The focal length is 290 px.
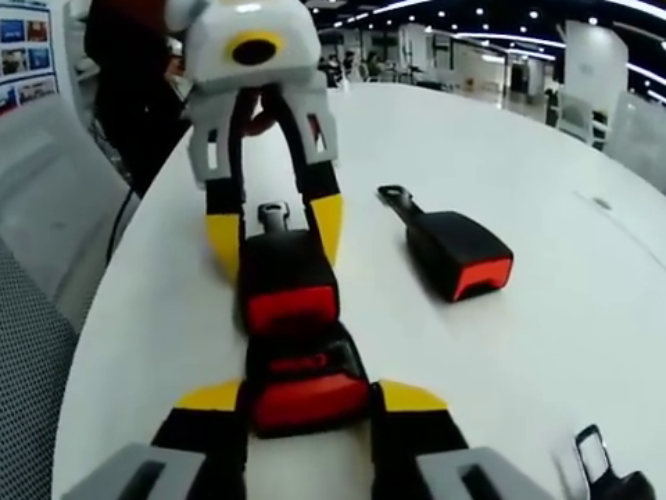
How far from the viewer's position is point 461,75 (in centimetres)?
463.9

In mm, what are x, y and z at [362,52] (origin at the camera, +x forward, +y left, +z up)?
(4896, -703, 3948)

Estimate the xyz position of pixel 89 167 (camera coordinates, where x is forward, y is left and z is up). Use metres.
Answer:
(0.236, 0.271, 0.097)

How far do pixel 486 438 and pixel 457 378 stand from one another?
3.6cm

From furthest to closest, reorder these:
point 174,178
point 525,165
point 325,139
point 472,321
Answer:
1. point 525,165
2. point 174,178
3. point 325,139
4. point 472,321

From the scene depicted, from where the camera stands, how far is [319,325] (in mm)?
136

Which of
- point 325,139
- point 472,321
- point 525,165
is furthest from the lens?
point 525,165

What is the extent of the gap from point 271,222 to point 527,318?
206mm

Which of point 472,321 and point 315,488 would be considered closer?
point 315,488

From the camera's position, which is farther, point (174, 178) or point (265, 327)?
point (174, 178)

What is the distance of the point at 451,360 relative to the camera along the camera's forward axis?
0.450ft

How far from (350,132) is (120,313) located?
461mm

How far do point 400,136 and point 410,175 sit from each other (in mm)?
184

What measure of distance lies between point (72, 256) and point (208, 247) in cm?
13.6

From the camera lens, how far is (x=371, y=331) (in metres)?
0.154

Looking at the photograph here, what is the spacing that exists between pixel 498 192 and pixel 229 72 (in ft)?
0.997

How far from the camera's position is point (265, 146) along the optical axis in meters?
0.441

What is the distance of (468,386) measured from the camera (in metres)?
0.124

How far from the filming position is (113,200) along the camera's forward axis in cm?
26.4

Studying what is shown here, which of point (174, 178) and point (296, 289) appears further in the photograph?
point (174, 178)

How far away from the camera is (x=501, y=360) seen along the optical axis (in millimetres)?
134

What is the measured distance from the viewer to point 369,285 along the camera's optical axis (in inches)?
7.23

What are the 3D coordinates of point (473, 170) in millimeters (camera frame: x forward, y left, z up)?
(357, -194, 108)
